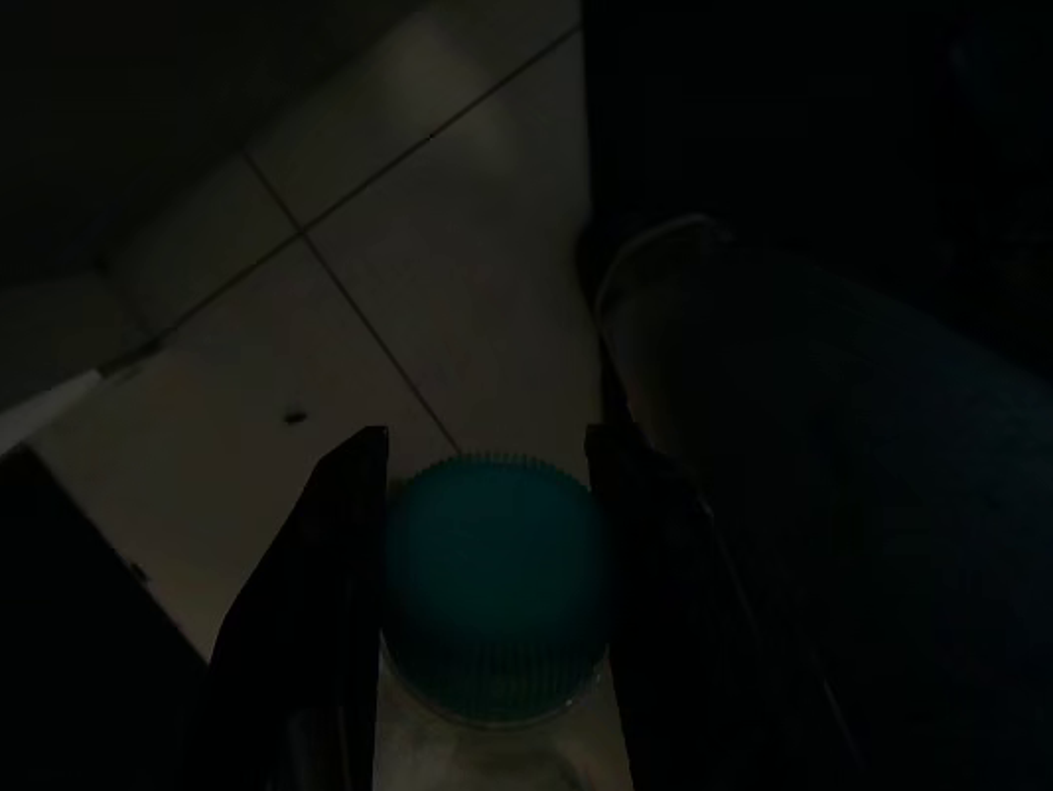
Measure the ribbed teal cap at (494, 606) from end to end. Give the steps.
Physical span ≈ 2.9 cm
Opposite edges: (494, 458), (494, 720)
Span in the image = 720 - 458 = 262 px
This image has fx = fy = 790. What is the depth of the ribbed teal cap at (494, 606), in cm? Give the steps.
Depth = focal length · physical span / span in the image = 790 · 2.9 / 262 = 8.7 cm
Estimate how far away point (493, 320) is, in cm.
60.4
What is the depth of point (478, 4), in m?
0.55
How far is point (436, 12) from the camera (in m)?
0.55
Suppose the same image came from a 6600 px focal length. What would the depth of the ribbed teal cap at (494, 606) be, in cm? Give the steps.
Depth = focal length · physical span / span in the image = 6600 · 2.9 / 262 = 73.1 cm
